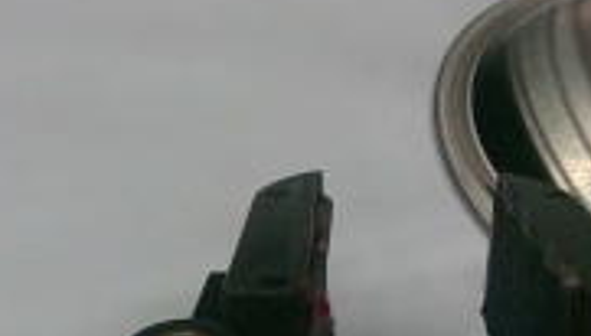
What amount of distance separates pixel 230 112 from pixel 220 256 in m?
0.046

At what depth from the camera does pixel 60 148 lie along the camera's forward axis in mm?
176

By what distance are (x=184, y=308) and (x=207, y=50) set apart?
86 mm

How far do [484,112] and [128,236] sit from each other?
9.0 centimetres

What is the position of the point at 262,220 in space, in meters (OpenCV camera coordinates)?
(-0.004, 0.006, 0.085)

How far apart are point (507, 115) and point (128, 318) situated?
0.101 m

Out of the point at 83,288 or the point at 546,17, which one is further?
the point at 546,17

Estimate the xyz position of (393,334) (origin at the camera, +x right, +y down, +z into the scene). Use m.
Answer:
(0.019, 0.032, 0.135)

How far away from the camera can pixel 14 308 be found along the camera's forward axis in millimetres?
143

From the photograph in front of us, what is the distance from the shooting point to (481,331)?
13.5 centimetres

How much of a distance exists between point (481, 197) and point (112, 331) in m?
0.083

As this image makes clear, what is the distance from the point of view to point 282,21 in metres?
0.212

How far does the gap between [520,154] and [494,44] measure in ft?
0.138

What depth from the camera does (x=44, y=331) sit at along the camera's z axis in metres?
0.139

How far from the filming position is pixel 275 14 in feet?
0.700

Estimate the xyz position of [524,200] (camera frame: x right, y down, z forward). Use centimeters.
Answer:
(2.9, 0.4, 8.7)

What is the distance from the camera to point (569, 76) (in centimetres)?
18.3

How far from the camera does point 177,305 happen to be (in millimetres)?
142

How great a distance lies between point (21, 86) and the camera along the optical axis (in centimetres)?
19.3
